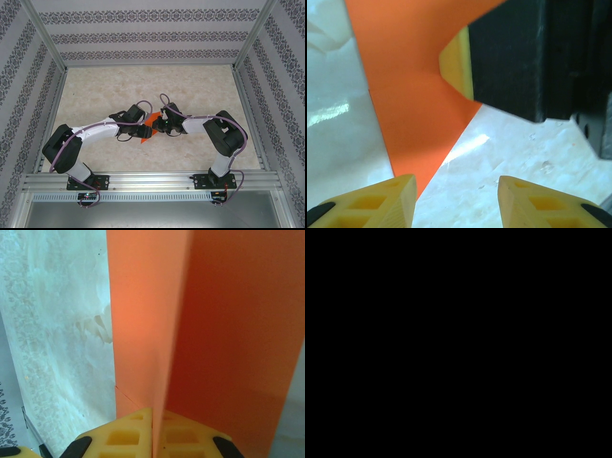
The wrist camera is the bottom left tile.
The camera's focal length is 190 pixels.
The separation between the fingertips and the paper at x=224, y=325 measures 0.056 m.
